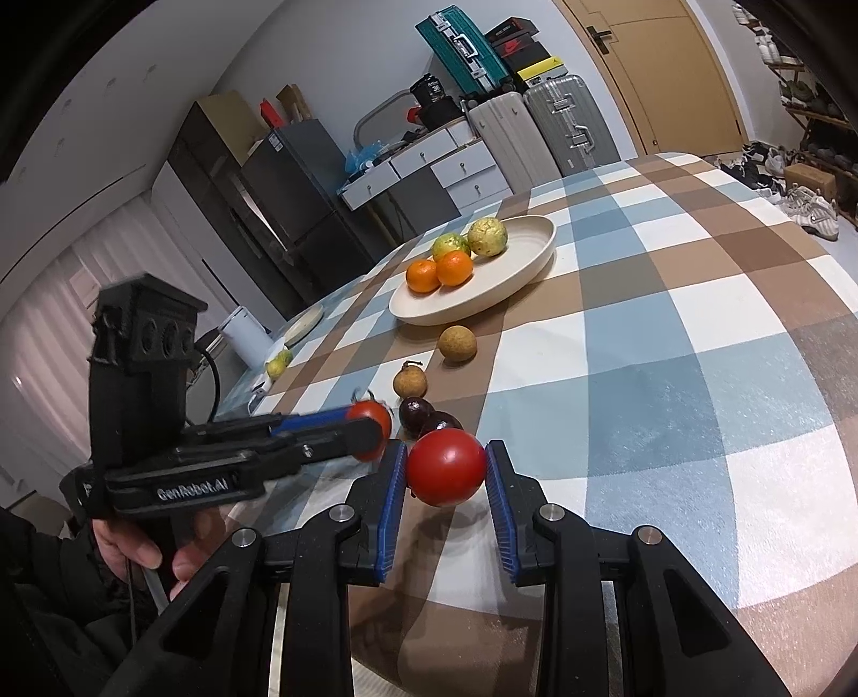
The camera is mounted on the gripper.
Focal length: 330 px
### How wide does the hand have to open to take the orange at (454, 267) (cm)? Leave out the unit.
4.0

### I'd like to know the distance between the orange at (454, 267) and the plate at (454, 308). (in cm) Leave out the unit.
9.3

